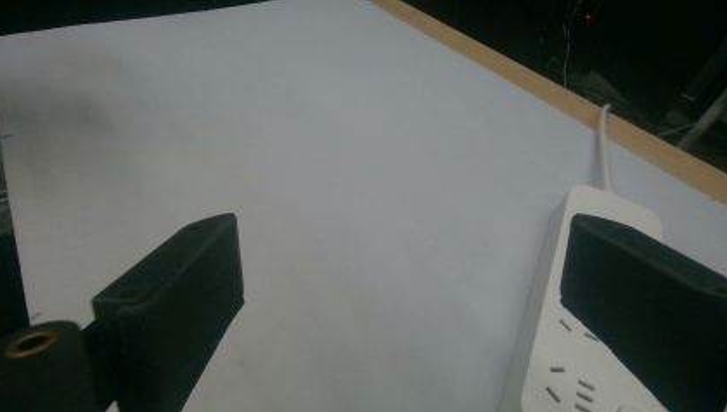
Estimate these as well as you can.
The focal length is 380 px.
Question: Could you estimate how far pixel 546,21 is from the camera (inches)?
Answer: ~61.1 in

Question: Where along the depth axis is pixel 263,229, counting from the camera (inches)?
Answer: ~10.8 in

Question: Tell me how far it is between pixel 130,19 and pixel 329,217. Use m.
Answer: ~0.420 m

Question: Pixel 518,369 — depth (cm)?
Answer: ~20.4 cm

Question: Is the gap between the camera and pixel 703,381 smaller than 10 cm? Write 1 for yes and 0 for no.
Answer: 1

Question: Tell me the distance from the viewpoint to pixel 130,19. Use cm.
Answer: ~48.2 cm

